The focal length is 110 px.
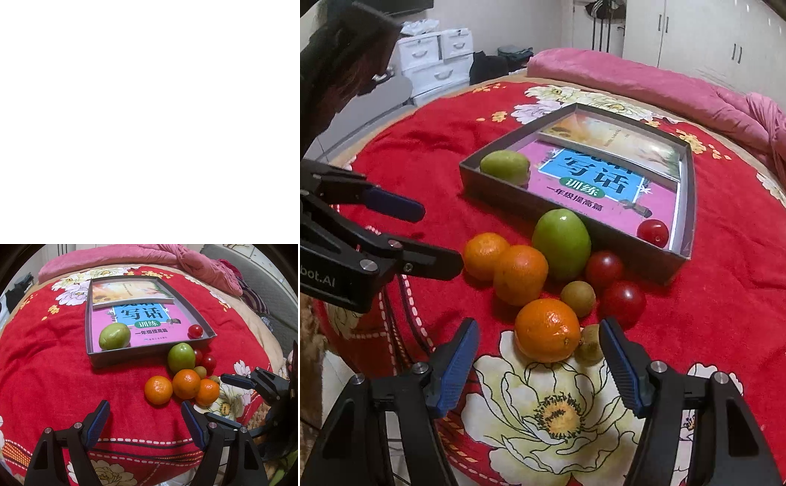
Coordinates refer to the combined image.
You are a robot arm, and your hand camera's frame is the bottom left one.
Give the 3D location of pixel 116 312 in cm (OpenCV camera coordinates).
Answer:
(-6.2, -12.2, 21.0)

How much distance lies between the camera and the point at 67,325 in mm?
176

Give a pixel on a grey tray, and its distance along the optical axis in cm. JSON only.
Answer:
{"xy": [149, 353], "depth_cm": 16.5}

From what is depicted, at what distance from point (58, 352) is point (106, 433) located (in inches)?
6.20

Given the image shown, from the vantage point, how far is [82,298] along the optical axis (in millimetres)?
222

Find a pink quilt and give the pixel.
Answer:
[167, 257]

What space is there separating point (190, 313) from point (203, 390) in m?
0.191

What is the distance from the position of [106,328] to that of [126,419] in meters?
0.119

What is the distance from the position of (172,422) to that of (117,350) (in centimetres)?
11.9

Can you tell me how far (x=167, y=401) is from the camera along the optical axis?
0.147 meters

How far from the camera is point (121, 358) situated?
5.99 inches

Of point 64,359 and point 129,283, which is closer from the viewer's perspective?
point 64,359

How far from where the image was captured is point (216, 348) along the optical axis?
0.215 m

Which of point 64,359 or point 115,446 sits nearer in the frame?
point 115,446

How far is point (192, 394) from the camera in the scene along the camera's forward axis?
0.469 feet

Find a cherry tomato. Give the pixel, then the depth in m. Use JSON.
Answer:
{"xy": [195, 331], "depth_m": 0.195}

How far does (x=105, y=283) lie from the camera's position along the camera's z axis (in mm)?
259

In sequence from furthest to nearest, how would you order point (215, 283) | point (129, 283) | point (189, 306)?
point (215, 283) → point (129, 283) → point (189, 306)

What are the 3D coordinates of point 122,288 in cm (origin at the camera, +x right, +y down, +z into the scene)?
(-6.8, -23.2, 25.4)

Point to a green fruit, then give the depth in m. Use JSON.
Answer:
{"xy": [114, 336], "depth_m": 0.136}

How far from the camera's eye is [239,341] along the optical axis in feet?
0.813
